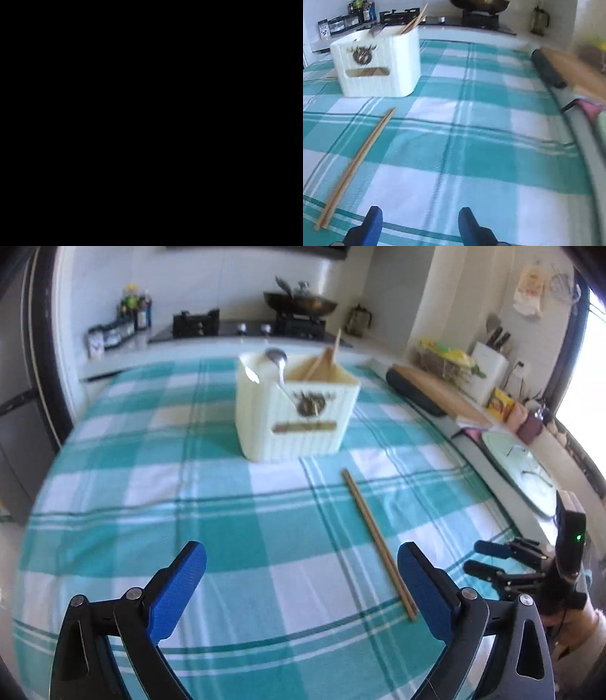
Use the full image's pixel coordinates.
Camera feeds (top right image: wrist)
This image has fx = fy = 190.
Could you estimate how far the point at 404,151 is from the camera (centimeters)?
24.4 cm
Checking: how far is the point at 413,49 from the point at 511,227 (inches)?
13.1 in
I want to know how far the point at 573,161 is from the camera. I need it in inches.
9.8 in
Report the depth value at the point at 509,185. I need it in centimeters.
21.4 cm
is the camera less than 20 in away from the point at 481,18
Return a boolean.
false
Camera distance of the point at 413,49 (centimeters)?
33.8 cm
